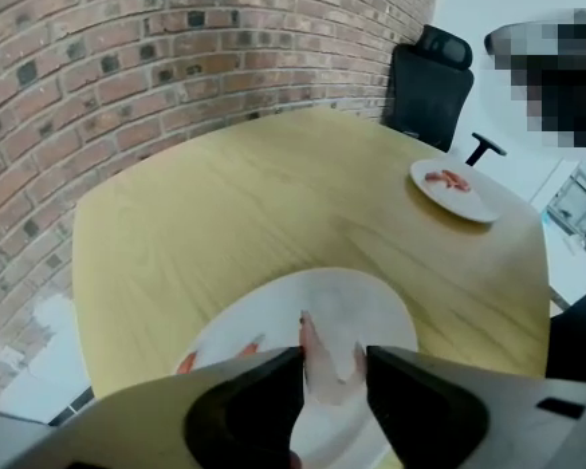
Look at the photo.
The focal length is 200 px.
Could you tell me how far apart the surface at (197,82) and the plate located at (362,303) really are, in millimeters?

About 625 mm

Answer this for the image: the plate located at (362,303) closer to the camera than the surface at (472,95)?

Yes

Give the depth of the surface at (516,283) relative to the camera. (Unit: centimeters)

About 13.1 cm

